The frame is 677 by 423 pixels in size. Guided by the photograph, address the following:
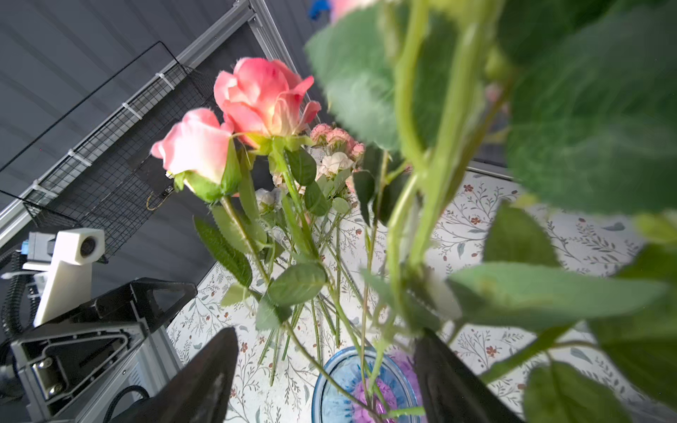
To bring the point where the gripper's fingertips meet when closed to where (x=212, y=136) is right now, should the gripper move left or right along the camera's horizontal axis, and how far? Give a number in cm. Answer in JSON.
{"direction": "left", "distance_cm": 6.9}

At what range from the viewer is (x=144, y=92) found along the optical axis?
483mm

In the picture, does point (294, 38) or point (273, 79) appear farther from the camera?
point (294, 38)

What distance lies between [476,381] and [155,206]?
542mm

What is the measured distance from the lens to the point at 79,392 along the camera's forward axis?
19.2cm

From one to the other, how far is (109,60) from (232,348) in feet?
1.974

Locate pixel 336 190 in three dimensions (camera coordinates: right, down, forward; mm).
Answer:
(27, -38, 600)

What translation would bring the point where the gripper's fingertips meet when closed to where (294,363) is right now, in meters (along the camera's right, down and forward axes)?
(-0.060, 0.240, 0.374)

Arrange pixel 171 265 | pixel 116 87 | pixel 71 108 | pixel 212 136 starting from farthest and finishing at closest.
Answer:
pixel 171 265
pixel 116 87
pixel 71 108
pixel 212 136

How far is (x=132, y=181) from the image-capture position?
519mm

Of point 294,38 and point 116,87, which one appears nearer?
point 116,87

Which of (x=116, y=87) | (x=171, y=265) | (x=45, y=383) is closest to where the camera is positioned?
(x=45, y=383)

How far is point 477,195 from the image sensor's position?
498 millimetres

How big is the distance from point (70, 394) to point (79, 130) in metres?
0.458

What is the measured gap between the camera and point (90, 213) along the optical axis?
48.4cm

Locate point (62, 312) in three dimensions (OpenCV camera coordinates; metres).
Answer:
(-0.256, 0.097, 0.231)

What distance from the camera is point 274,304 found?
167mm

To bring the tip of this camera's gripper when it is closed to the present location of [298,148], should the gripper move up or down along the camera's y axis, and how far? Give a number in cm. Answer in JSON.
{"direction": "up", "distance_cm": 8.8}

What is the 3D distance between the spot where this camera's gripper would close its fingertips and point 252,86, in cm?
14.0

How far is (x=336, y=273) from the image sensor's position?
531mm

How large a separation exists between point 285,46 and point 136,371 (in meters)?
0.891

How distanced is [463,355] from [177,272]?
0.711 m

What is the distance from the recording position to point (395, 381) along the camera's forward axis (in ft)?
0.740

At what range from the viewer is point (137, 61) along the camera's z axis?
47.4cm

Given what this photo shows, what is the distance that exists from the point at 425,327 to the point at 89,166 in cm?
63.2

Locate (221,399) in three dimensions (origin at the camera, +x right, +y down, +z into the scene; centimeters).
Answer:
(-3.6, 6.3, 8.2)
